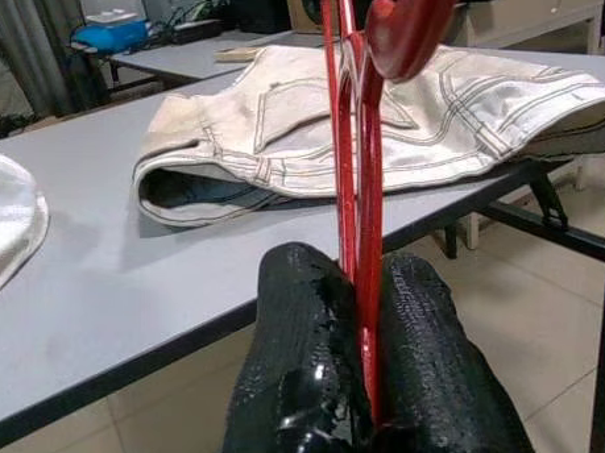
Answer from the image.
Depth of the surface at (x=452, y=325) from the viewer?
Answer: roughly 7.2 cm
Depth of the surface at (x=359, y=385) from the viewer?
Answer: roughly 6.0 cm
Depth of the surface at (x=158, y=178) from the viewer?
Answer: roughly 42.6 cm
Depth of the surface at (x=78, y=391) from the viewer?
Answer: roughly 28.1 cm
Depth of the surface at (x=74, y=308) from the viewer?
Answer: roughly 34.6 cm
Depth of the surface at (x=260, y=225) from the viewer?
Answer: roughly 40.1 cm
